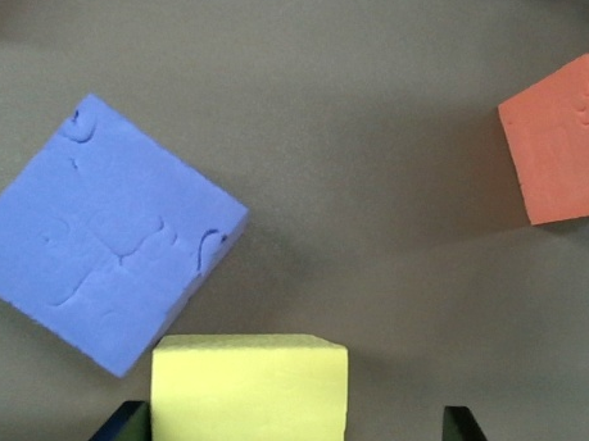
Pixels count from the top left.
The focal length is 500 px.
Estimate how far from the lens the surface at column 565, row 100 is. It's roughly 7.8 in from the lens.
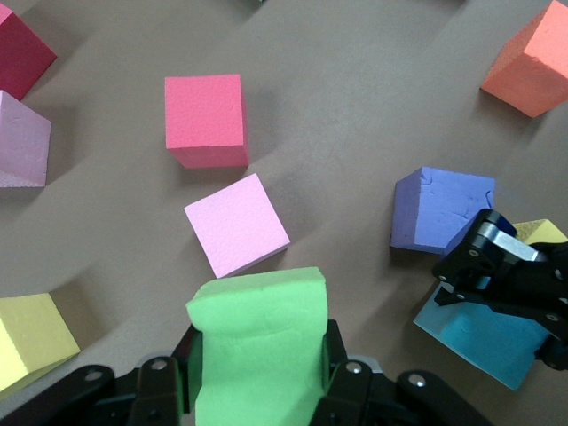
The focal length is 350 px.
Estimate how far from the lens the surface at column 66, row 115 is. It's roughly 12.9 in from the lens.
